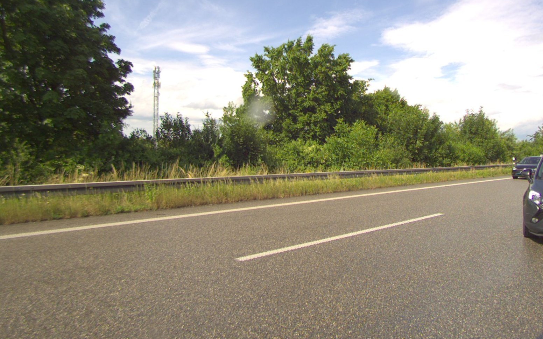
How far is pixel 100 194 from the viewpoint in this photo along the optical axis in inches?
368

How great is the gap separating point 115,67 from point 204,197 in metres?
7.39

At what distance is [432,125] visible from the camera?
27558mm

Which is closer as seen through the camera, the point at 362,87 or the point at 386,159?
the point at 386,159

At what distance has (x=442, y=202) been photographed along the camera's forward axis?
1037cm

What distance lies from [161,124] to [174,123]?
34.2 inches

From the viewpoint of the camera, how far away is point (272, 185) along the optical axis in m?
12.2

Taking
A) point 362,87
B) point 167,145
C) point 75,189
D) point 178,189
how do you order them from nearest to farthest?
point 75,189 → point 178,189 → point 167,145 → point 362,87

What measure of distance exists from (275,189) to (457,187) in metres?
8.34

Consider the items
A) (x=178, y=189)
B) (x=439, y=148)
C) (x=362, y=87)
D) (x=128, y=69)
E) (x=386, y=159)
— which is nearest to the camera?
(x=178, y=189)

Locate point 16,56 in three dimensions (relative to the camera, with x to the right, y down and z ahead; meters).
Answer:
(-7.53, -3.24, 10.63)

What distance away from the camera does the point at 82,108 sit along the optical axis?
12239mm

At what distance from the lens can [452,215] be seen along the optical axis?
813cm

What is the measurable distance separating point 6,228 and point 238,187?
19.3 feet

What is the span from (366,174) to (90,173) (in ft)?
36.4

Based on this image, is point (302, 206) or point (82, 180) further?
point (82, 180)

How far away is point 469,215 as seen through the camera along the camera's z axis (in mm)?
8056

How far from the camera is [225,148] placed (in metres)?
15.0

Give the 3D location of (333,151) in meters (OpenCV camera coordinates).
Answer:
(3.59, -1.01, 19.78)

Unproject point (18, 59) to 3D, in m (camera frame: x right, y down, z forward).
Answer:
(-7.38, -3.10, 10.47)

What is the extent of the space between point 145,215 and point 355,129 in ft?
43.4

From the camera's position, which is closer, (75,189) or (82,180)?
(75,189)

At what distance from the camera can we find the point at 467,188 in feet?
47.5
